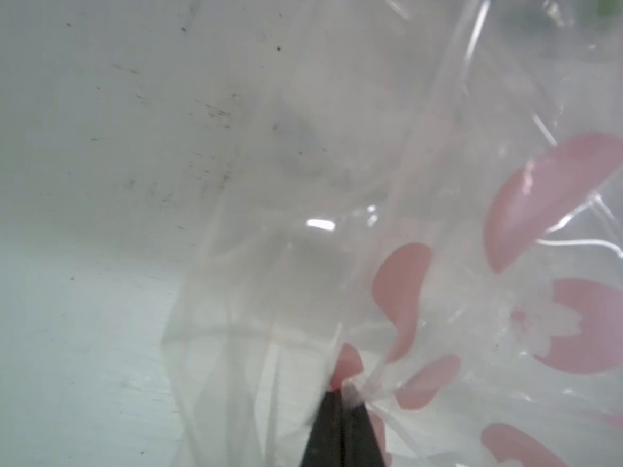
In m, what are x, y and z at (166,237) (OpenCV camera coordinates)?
(-0.057, 0.001, 0.151)

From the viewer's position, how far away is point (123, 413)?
0.158m

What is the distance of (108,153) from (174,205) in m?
0.030

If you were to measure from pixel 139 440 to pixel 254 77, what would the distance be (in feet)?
0.484

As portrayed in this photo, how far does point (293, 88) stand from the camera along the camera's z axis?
149mm

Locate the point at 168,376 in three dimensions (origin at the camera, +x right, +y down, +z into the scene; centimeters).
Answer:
(-5.8, 5.4, 15.8)

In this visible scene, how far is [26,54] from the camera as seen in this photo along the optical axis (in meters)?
0.137

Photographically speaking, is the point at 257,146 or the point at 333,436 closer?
the point at 333,436

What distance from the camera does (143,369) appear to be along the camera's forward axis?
157 millimetres

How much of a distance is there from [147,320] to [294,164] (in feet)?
0.276

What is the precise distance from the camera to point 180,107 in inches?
5.72

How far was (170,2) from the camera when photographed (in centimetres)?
14.0

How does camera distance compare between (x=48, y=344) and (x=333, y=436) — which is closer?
(x=333, y=436)

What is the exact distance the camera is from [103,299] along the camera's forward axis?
0.496 ft

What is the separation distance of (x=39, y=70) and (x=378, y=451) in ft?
0.533

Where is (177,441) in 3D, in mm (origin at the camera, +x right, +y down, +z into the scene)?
(-55, 81, 163)

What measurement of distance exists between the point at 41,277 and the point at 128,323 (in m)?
0.035

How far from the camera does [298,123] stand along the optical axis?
0.151 meters

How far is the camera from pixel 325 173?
15.4cm

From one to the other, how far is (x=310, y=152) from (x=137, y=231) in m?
0.075
